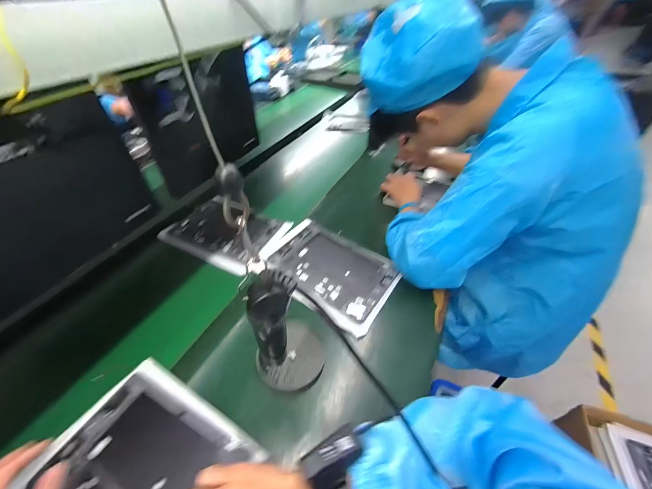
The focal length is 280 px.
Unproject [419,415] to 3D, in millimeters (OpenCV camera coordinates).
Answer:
(111, 202, 327)

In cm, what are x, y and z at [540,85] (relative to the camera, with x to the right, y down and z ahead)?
(34.4, -25.5, 44.3)

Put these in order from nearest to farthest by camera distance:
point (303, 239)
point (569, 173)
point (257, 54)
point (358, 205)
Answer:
point (569, 173)
point (303, 239)
point (358, 205)
point (257, 54)

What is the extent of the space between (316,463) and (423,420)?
5.25 inches

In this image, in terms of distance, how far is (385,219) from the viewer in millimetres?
728

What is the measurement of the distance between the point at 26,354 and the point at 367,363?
61.9 centimetres

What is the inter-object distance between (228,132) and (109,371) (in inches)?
26.37

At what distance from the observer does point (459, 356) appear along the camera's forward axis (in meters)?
0.776

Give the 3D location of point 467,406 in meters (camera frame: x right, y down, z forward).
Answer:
(0.156, 0.179, 0.304)

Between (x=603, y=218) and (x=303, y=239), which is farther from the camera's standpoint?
(x=303, y=239)

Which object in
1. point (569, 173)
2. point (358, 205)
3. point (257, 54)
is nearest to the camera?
point (569, 173)

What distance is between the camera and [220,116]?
79.3cm

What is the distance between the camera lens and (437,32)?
1.387 feet

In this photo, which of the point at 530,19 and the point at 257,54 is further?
the point at 257,54

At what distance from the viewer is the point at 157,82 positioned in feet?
1.905

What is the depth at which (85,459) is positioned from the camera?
372 mm

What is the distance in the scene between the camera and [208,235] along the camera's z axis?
27.67 inches

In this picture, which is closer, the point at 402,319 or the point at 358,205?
the point at 402,319

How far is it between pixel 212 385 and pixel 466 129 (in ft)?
2.186

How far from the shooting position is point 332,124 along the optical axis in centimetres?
120.2

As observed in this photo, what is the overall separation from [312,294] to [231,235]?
10.92 inches

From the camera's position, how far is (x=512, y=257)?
0.560 meters

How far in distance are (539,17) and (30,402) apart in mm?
2359
